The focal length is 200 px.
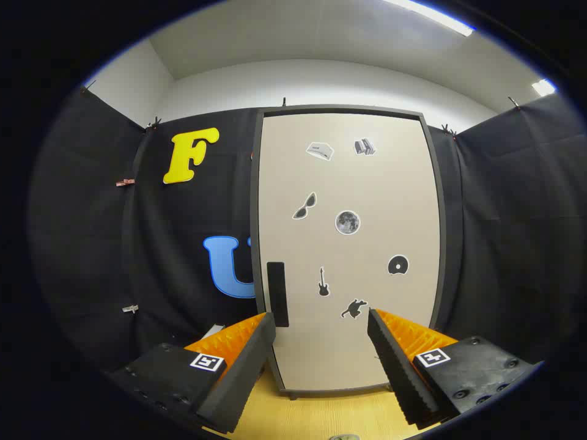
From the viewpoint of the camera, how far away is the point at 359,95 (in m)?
1.062

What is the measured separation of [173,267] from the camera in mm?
822

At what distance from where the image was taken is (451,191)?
82.9 cm

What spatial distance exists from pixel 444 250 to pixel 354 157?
0.894 feet

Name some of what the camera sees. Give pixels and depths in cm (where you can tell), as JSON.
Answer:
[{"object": "black vertical handle", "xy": [276, 294], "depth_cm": 34.1}, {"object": "light wooden tabletop", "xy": [321, 416]}, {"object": "tall beige cabinet", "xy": [351, 244], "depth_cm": 33.4}]

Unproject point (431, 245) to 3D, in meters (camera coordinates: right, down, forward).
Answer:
(0.261, 0.054, 0.312)

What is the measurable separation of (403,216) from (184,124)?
1.209 metres

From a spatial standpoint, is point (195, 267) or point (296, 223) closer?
point (296, 223)

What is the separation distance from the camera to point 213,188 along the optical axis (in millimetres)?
859

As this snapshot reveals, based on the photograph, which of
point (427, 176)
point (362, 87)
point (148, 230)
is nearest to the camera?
point (427, 176)

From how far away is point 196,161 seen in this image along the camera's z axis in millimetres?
873

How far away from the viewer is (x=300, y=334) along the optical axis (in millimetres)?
326

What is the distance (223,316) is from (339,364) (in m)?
0.663

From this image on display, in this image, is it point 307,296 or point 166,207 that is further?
point 166,207

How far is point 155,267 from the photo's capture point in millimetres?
821

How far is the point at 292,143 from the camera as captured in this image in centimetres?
36.3

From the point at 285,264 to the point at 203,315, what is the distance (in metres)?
0.755

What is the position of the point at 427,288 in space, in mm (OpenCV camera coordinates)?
(257, 152, 304)
